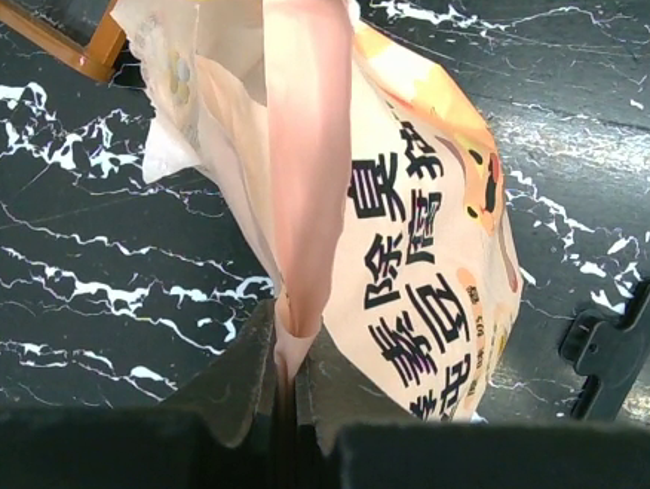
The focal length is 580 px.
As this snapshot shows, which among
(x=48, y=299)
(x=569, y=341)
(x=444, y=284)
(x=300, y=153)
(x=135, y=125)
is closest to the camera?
(x=300, y=153)

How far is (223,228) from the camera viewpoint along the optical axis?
405mm

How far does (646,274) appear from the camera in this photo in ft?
1.160

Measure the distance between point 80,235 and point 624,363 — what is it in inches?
14.93

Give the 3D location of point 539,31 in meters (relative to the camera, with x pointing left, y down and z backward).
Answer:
(-0.129, -0.128, -0.353)

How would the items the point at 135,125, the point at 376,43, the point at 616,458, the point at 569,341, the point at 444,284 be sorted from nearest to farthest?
1. the point at 616,458
2. the point at 444,284
3. the point at 376,43
4. the point at 569,341
5. the point at 135,125

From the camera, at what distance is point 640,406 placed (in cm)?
36.1

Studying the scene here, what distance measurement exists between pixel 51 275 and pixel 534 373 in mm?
356

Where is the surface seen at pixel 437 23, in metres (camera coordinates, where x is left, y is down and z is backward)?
(-0.070, -0.138, -0.364)

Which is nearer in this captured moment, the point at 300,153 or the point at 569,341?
the point at 300,153

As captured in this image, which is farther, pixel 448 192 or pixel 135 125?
pixel 135 125

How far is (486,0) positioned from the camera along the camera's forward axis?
357 millimetres

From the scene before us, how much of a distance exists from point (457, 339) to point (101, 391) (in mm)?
328

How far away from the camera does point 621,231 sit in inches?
13.93

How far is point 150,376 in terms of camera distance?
0.428m

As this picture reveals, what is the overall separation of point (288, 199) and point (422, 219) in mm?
114

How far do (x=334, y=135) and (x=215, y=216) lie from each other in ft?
1.031

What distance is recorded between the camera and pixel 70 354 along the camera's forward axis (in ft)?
1.445

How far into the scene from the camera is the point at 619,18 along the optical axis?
344 mm

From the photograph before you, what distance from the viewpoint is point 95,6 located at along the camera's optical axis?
409mm

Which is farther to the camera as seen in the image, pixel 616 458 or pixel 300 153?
pixel 300 153

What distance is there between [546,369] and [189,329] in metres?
0.243

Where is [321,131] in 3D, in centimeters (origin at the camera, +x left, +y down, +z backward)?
(0.1, -1.9, -10.0)
